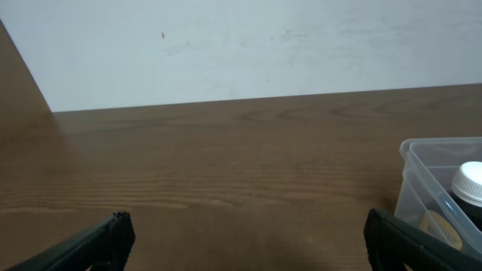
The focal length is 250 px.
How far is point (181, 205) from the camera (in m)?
0.335
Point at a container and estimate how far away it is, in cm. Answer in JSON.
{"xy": [427, 209], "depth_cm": 21.0}
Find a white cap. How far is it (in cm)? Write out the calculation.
Position in the image: (468, 178)
Endpoints: (466, 162), (466, 202)
Size in pixels = 202 - 162 = 40 px
Real size: about 3.1 cm
Depth = focal length * real size / size in pixels = 250 * 3.1 / 40 = 19.4 cm
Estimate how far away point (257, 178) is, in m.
0.368
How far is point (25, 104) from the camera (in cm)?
59.7
